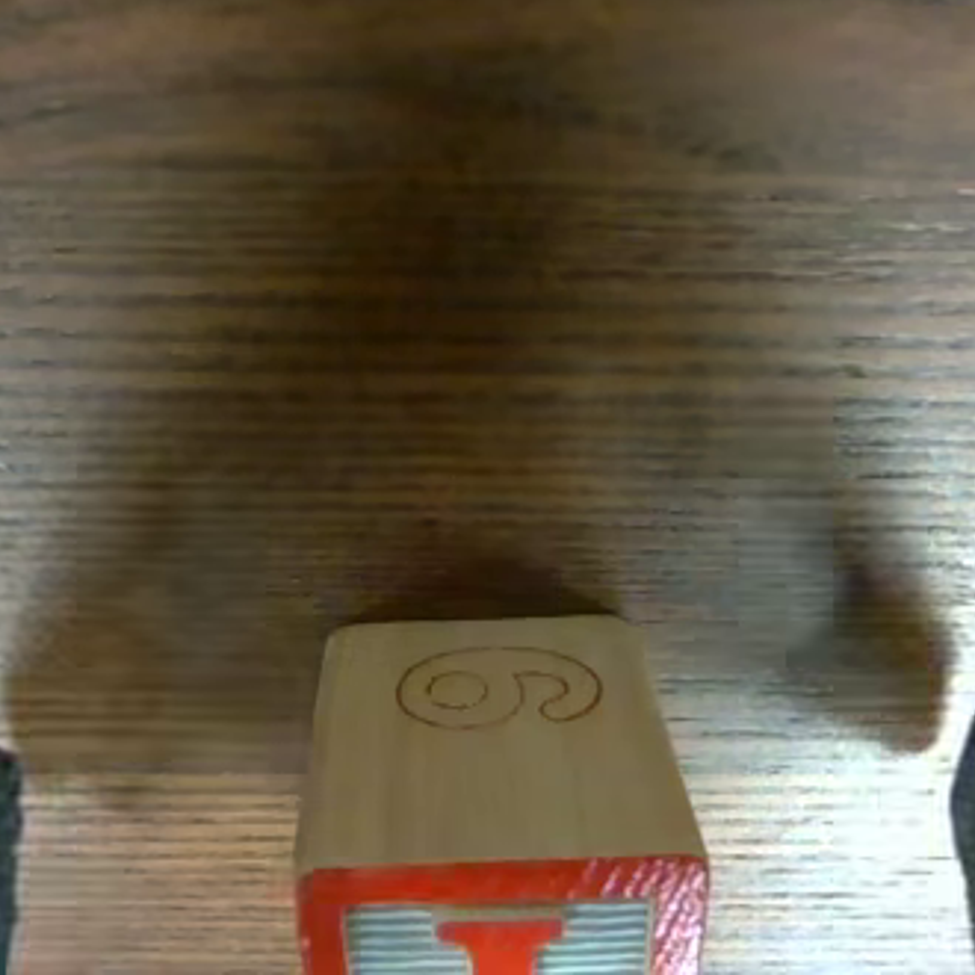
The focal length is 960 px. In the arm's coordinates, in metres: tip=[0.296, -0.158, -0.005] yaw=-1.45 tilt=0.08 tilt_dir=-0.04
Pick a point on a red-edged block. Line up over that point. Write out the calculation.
Red-edged block: pixel (497, 905)
Going straight down, the gripper lands at: (445, 745)
Gap right in the image ≈ 0.004 m
Gap up in the image ≈ 0.011 m (measured in the arm's xy plane; from this camera angle, the point appears below the landing spot)
Image right, in the arm's axes = (cos(yaw), sin(yaw)) = (cos(-1.45), sin(-1.45)) = (0.121, -0.993)
Image up, in the arm's axes = (-sin(yaw), cos(yaw)) = (0.993, 0.121)
Move = gap right × image right + gap up × image up = 0.004 × (0.121, -0.993) + 0.011 × (0.993, 0.121) = (0.011, -0.003) m
Target = tip + move = (0.296, -0.158) + (0.011, -0.003) = (0.307, -0.161) m
Length of the move = √(0.011² + (-0.003)²) = 0.011 m
Lined up to begin with (within 0.02 m)? 0.011 < 0.02, so yes
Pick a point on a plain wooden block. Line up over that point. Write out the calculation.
Plain wooden block: pixel (497, 828)
Going straight down, the gripper lands at: (445, 745)
Gap right in the image ≈ 0.004 m
Gap up in the image ≈ 0.015 m (measured in the arm's xy plane; from this camera angle, the point appears below the landing spot)
Image right, in the arm's axes = (cos(yaw), sin(yaw)) = (cos(-1.45), sin(-1.45)) = (0.121, -0.993)
Image up, in the arm's axes = (-sin(yaw), cos(yaw)) = (0.993, 0.121)
Move = gap right × image right + gap up × image up = 0.004 × (0.121, -0.993) + 0.015 × (0.993, 0.121) = (0.015, -0.002) m
Target = tip + move = (0.296, -0.158) + (0.015, -0.002) = (0.311, -0.160) m
Length of the move = √(0.015² + (-0.002)²) = 0.015 m
Lined up to begin with (within 0.02 m)? 0.015 < 0.02, so yes
